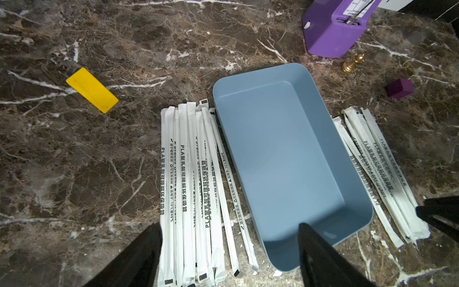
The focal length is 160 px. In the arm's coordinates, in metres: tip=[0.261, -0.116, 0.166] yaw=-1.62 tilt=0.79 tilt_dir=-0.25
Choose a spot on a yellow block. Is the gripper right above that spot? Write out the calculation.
Yellow block: at (82, 81)
Where the gripper would land: (205, 208)
Error right in the image ≈ -0.180 m
Error up in the image ≈ 0.161 m
Image right, in the arm's axes = (cos(yaw), sin(yaw)) = (cos(-1.62), sin(-1.62)) = (-0.049, -0.999)
Image up, in the arm's axes = (-sin(yaw), cos(yaw)) = (0.999, -0.049)
Move = error right × image right + error up × image up = -0.180 × (-0.049, -0.999) + 0.161 × (0.999, -0.049) = (0.170, 0.172) m
Target = tip + move = (0.261, -0.116) + (0.170, 0.172) = (0.431, 0.056) m
Length of the move = √(0.170² + 0.172²) = 0.242 m
Lined up (within 0.02 m)? 0.242 ≥ 0.02, so no
